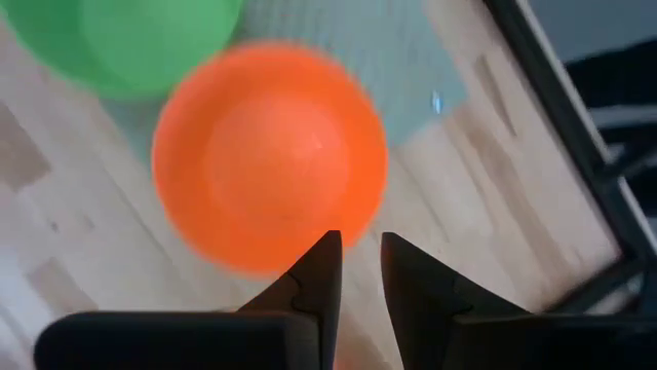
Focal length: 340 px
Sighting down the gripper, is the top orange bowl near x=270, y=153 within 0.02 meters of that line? No
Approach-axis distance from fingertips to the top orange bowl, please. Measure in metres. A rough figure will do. Roughly 0.09 meters
